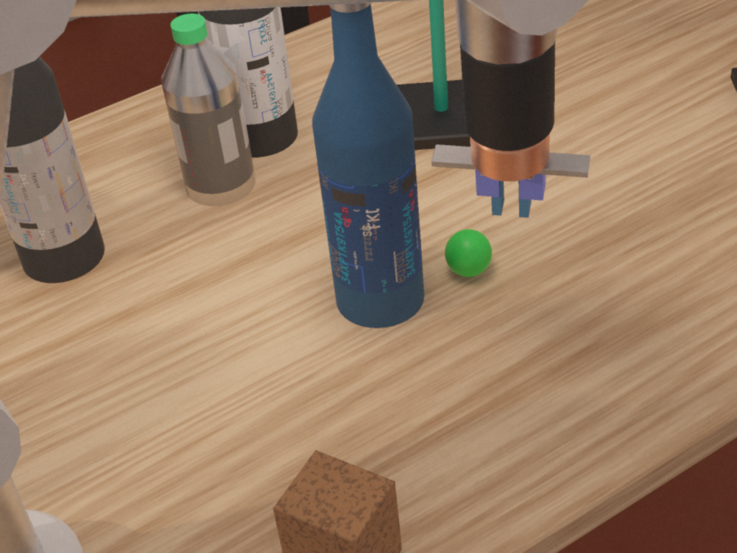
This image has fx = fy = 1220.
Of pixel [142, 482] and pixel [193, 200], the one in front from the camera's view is pixel [142, 482].
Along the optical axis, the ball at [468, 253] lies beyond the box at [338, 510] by 240 mm.
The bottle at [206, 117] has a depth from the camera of 1085 mm.
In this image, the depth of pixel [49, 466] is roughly 931 mm.
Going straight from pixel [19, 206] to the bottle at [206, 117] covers 181 mm.
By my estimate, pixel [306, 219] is 1127 mm from the camera.
